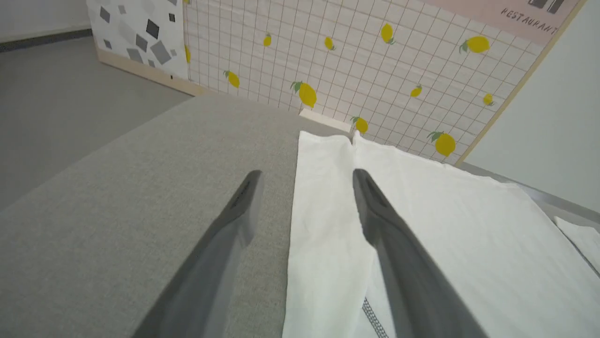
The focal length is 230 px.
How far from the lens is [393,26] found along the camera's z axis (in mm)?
766

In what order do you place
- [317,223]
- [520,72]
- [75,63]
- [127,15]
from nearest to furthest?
[317,223], [520,72], [127,15], [75,63]

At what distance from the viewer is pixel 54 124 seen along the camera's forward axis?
0.854m

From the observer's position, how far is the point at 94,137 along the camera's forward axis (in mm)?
852

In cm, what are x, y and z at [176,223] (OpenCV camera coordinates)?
(-12.7, 6.5, 23.9)

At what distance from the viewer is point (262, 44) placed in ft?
3.043

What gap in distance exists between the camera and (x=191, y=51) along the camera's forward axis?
40.74 inches

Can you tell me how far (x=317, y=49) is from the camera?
876mm

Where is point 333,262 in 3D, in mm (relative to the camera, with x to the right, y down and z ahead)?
(36, 107, 241)

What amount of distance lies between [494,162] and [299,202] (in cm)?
123.4

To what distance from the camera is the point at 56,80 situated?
1.062 meters

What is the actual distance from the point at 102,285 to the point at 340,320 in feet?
0.663

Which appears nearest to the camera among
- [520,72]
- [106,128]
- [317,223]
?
[317,223]

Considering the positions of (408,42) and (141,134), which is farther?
(408,42)

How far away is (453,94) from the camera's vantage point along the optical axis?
32.39 inches

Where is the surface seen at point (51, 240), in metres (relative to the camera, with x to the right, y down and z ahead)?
(-0.222, 0.072, 0.196)

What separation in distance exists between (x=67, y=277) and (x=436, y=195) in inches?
17.89

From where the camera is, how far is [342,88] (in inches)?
36.63

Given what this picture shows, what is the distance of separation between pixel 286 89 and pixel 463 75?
2.177 ft

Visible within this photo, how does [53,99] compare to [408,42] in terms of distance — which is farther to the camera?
[53,99]

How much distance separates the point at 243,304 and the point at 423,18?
2.989 feet

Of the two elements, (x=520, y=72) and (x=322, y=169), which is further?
(x=520, y=72)

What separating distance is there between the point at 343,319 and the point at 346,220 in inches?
4.34
